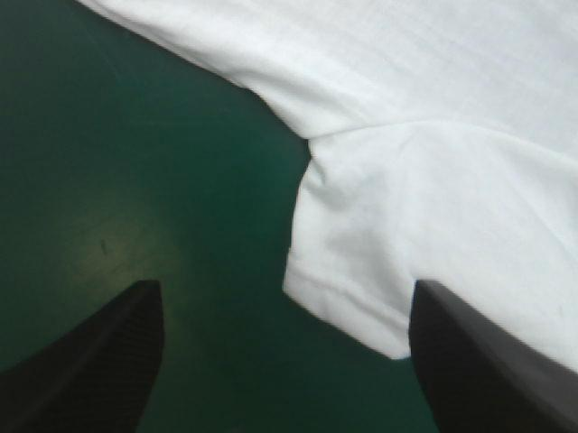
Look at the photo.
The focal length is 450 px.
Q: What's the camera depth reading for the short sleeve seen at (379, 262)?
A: About 0.194 metres
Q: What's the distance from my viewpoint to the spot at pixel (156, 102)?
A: About 0.179 metres
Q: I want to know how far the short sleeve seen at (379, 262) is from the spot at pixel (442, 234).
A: About 0.032 metres
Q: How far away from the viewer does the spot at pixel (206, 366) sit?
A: About 0.203 metres
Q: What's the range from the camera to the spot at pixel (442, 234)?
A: About 0.199 metres
